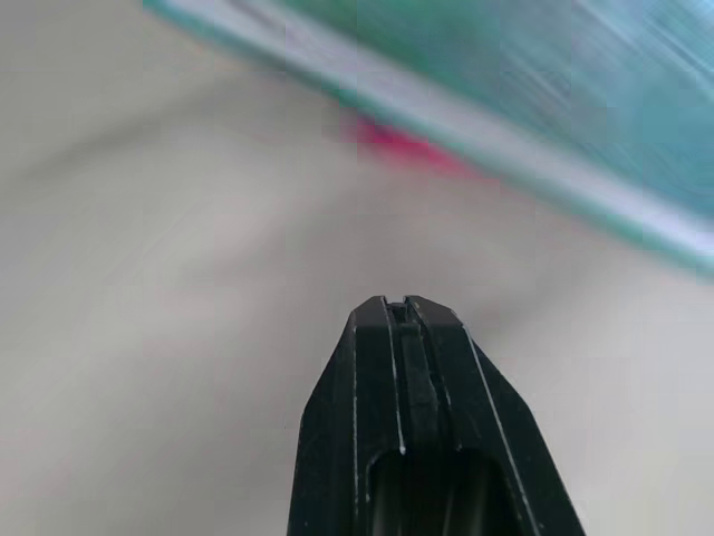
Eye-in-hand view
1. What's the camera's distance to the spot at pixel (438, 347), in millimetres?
69 millimetres
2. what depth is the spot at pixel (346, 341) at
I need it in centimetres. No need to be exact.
7 centimetres
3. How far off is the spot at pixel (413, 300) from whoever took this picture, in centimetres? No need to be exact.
9 centimetres
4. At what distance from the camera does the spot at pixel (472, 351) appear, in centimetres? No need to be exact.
7 centimetres
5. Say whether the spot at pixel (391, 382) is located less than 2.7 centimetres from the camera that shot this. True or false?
false
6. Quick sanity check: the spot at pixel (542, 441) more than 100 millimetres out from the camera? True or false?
false
